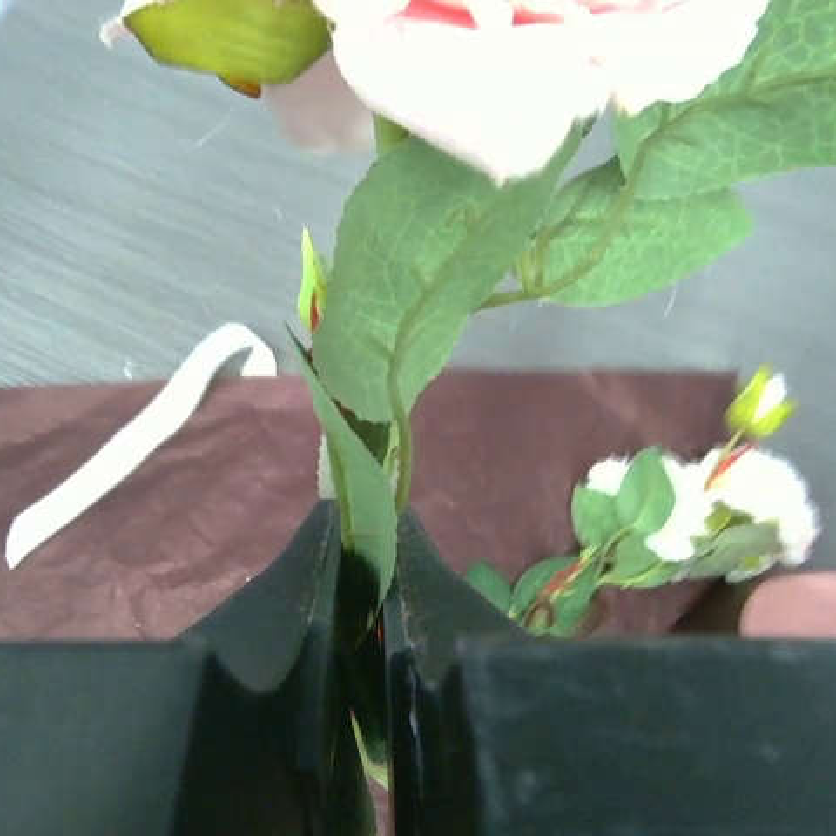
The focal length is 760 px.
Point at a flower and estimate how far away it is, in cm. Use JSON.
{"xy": [488, 74], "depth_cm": 7.8}
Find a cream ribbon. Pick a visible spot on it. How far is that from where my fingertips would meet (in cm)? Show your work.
Where the fingertips would meet: pixel (359, 519), depth ≈ 14.9 cm
Cream ribbon: pixel (159, 418), depth ≈ 47.3 cm
Forward = object depth − fingertip depth = 47.3 − 14.9 = 32.4 cm
Right of the fingertips ≈ -13.2 cm
Down from the fingertips ≈ -2.4 cm
Straight-line distance = √(forward² + right² + down²) = √(32.4² + (-13.2)² + (-2.4)²) = 35.1 cm
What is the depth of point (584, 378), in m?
0.469
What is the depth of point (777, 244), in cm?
48.9
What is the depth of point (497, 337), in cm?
48.2
